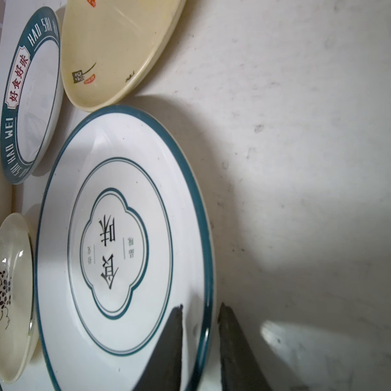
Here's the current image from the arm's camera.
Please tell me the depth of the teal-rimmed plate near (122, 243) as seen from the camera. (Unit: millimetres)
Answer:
approx. 140 millimetres
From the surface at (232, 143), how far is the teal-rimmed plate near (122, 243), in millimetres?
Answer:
approx. 90 millimetres
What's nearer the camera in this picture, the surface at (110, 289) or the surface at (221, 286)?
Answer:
the surface at (221, 286)
